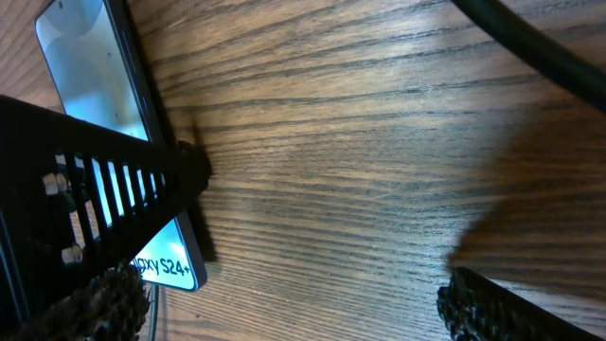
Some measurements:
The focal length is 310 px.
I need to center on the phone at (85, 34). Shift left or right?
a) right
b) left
b
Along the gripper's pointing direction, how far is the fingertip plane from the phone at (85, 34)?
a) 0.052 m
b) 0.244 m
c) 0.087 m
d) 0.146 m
c
